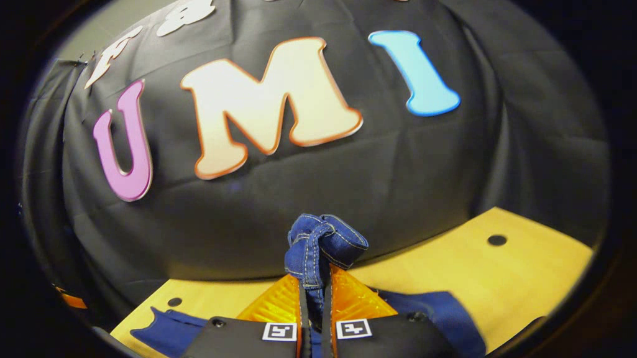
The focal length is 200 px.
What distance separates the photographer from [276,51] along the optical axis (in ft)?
1.13

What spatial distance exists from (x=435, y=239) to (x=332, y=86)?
1.582ft

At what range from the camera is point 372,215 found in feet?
1.36

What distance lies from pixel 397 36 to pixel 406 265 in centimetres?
63.0

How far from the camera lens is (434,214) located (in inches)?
16.94

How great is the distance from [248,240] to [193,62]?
0.50 meters

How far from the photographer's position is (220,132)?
354 mm

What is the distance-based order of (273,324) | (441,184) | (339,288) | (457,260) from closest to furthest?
(273,324), (339,288), (457,260), (441,184)

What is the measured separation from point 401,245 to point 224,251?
43.2 centimetres

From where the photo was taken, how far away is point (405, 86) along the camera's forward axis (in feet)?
1.23

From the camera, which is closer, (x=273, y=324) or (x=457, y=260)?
(x=273, y=324)

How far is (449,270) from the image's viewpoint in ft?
1.00

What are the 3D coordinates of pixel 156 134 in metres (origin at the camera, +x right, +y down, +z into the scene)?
(-0.367, -0.115, 0.331)

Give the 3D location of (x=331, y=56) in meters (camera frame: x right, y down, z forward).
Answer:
(0.029, -0.299, 0.354)

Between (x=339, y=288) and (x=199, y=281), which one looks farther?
(x=199, y=281)

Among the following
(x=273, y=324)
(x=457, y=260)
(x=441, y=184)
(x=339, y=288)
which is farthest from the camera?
(x=441, y=184)

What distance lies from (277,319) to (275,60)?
46.0cm

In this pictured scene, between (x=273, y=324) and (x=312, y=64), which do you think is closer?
(x=273, y=324)

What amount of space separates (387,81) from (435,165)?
242 mm

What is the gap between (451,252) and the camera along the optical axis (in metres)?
0.36

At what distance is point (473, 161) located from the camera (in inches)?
16.74

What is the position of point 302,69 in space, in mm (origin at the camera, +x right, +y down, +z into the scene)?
(-31, -260, 356)

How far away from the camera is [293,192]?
1.292 ft
